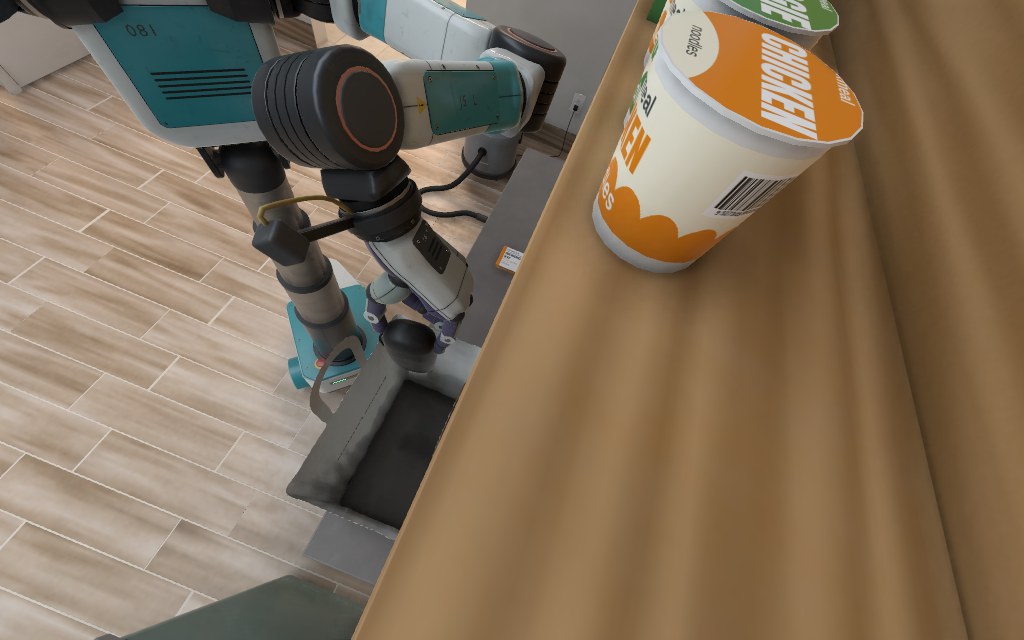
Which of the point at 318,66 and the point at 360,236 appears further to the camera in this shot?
the point at 360,236

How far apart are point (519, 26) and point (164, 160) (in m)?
2.084

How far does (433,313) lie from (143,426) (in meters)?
1.764

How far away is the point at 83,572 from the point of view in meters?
1.207

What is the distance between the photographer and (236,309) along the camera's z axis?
5.581 ft

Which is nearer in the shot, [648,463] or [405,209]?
[648,463]

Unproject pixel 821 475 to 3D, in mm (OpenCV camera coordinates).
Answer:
(156, 78, 189)

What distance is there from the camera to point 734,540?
0.165 m

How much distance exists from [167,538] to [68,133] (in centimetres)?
217.9

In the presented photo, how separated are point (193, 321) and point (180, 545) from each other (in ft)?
2.900

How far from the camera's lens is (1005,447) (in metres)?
0.179

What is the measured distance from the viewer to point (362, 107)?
22.8 cm

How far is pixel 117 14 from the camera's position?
0.458 metres

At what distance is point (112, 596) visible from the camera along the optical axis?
119.4cm

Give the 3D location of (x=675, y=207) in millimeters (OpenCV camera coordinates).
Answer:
(81, -56, 185)

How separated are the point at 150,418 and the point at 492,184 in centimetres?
201.7

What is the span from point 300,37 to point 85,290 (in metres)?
2.180

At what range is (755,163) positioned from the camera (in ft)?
0.508

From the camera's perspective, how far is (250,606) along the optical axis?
88.1 cm

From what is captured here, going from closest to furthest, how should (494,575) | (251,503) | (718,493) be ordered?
(494,575) → (718,493) → (251,503)

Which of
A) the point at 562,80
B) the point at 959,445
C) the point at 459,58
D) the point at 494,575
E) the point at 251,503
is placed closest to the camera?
the point at 494,575

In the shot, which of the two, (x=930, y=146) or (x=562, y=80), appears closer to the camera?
(x=930, y=146)

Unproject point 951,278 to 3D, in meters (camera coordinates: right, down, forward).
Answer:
(0.272, -0.026, 0.232)
